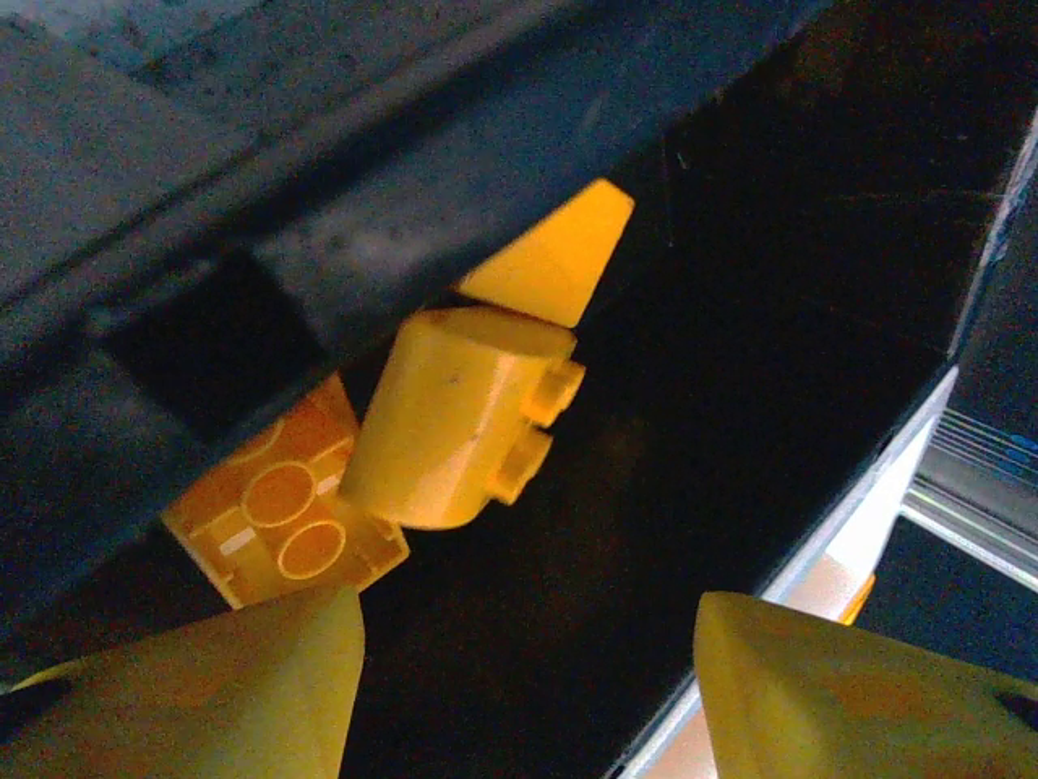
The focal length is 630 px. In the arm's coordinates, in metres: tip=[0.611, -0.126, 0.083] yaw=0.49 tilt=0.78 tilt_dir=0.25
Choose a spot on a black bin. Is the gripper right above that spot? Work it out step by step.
Black bin: pixel (763, 292)
Spot straight below the gripper: (446, 544)
Offset right in the picture ≈ 0.109 m
Offset up in the picture ≈ 0.003 m
Picture right, in the arm's axes = (cos(yaw), sin(yaw)) = (cos(0.49), sin(0.49)) = (0.882, 0.471)
Picture up, in the arm's axes = (-sin(yaw), cos(yaw)) = (-0.471, 0.882)
Move = offset right * picture right + offset up * picture up = 0.109 * (0.882, 0.471) + 0.003 * (-0.471, 0.882) = (0.095, 0.054) m
Goal = tip + move = (0.611, -0.126) + (0.095, 0.054) = (0.706, -0.072) m
Length of the move = sqrt(0.095^2 + 0.054^2) = 0.109 m
Lined up (within 0.02 m)? 0.109 >= 0.02, so no
